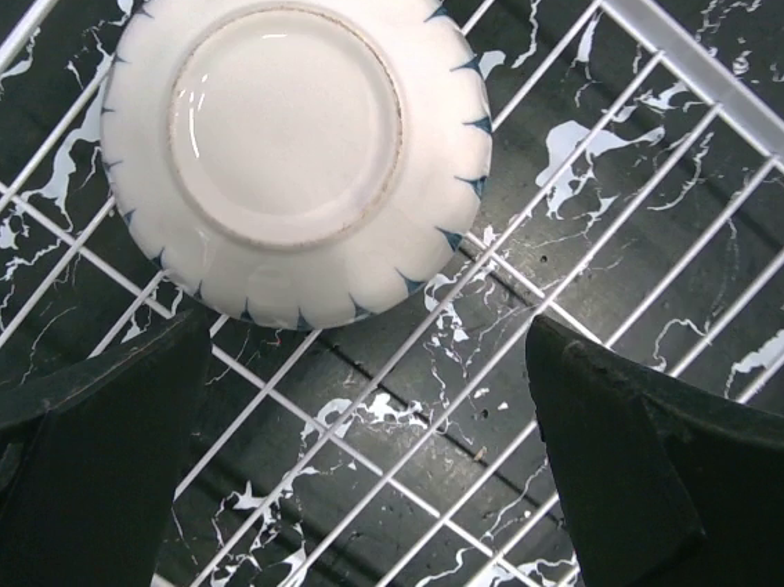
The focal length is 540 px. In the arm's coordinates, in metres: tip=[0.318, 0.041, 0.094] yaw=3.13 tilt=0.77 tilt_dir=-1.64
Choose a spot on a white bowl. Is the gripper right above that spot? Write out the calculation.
White bowl: at (296, 141)
Spot straight below the gripper: (358, 285)
Gap right in the image ≈ -0.017 m
Gap up in the image ≈ 0.050 m
Image right, in the arm's axes = (cos(yaw), sin(yaw)) = (cos(3.13), sin(3.13)) = (-1.000, 0.012)
Image up, in the arm's axes = (-sin(yaw), cos(yaw)) = (-0.012, -1.000)
Move = gap right · image right + gap up · image up = -0.017 · (-1.000, 0.012) + 0.050 · (-0.012, -1.000) = (0.016, -0.050) m
Target = tip + move = (0.318, 0.041) + (0.016, -0.050) = (0.334, -0.009) m
Length of the move = √(0.016² + (-0.050)²) = 0.052 m
Lined up (within 0.02 m)? 0.052 ≥ 0.02, so no
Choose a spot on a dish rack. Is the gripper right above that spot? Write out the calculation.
Dish rack: at (376, 435)
Spot straight below the gripper: (358, 285)
Gap right in the image ≈ 0.009 m
Gap up in the image ≈ -0.066 m
Image right, in the arm's axes = (cos(yaw), sin(yaw)) = (cos(3.13), sin(3.13)) = (-1.000, 0.012)
Image up, in the arm's axes = (-sin(yaw), cos(yaw)) = (-0.012, -1.000)
Move = gap right · image right + gap up · image up = 0.009 · (-1.000, 0.012) + (-0.066) · (-0.012, -1.000) = (-0.008, 0.066) m
Target = tip + move = (0.318, 0.041) + (-0.008, 0.066) = (0.310, 0.107) m
Length of the move = √((-0.008)² + 0.066²) = 0.066 m
Lined up (within 0.02 m)? 0.066 ≥ 0.02, so no
